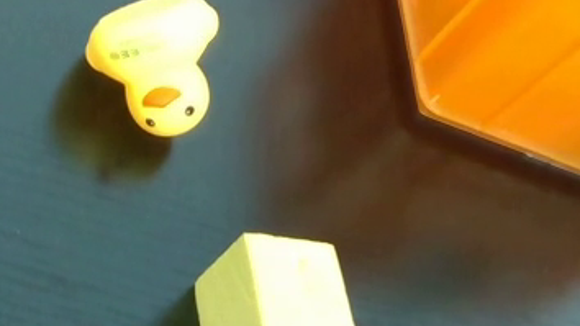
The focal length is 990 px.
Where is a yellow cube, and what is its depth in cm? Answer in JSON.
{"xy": [274, 313], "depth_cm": 30.1}
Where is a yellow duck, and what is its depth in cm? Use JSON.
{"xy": [151, 43], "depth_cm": 34.1}
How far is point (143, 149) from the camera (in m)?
0.363
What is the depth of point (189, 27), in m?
0.348
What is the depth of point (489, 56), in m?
0.437
